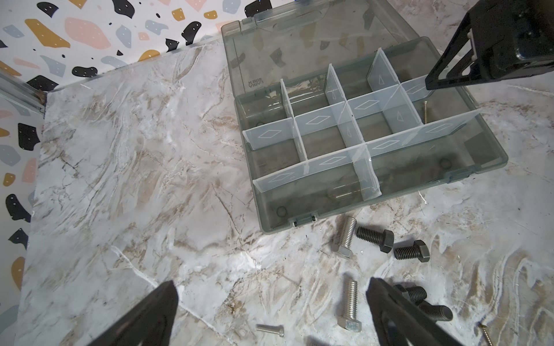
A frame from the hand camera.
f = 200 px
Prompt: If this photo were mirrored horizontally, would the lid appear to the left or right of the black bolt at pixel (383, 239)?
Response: right

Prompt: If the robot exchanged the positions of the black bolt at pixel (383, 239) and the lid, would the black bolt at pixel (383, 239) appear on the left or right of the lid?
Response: left

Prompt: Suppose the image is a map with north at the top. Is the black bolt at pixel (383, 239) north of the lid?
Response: no

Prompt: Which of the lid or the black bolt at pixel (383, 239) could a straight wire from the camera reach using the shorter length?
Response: the black bolt

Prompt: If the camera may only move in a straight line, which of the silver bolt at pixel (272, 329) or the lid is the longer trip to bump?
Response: the lid

